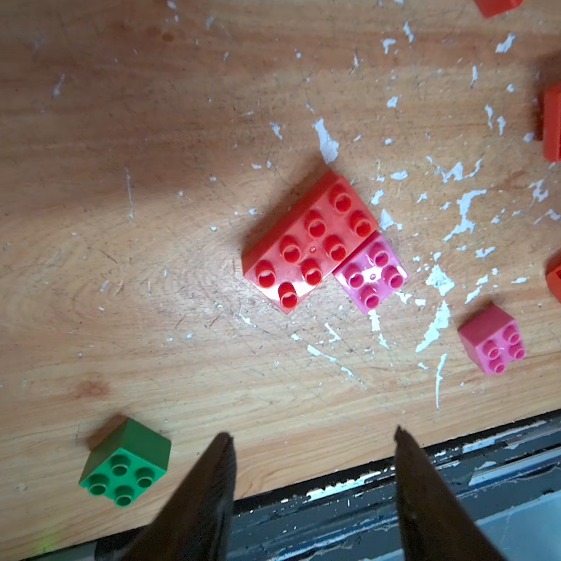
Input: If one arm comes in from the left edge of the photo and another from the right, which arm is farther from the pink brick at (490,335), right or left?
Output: Left
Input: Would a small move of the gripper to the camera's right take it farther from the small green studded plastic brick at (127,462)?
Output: Yes
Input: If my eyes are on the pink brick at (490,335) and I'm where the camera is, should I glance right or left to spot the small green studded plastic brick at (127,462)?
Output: Left
